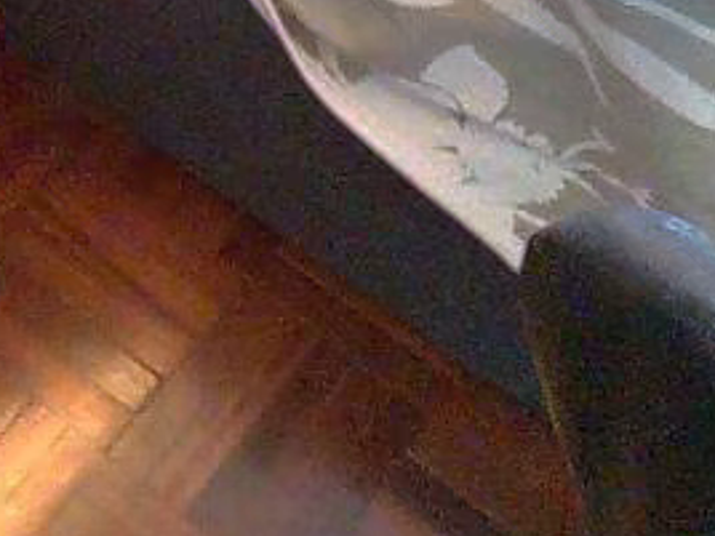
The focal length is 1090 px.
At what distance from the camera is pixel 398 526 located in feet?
1.886

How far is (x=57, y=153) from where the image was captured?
24.52 inches

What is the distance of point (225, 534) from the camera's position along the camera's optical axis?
562mm

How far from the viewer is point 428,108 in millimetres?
407

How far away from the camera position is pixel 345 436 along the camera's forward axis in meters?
0.588

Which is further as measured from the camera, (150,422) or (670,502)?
(150,422)

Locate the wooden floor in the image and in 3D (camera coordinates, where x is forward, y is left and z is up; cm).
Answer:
(121,406), at (57.8, 12.9, -7.5)

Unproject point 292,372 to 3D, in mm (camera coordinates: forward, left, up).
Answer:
(597, 38, -57)

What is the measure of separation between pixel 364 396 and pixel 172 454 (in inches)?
4.25

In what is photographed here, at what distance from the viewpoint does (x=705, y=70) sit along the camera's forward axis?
327 mm

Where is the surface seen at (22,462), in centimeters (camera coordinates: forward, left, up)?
(55.8, 17.8, -10.4)

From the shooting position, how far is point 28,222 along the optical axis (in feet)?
1.989

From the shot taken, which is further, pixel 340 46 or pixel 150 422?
pixel 150 422

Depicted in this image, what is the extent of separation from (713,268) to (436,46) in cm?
30.2

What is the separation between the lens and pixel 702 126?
345 mm

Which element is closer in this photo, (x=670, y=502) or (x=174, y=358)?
(x=670, y=502)

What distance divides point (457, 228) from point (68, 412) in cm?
24.4

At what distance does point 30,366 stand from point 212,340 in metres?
0.101
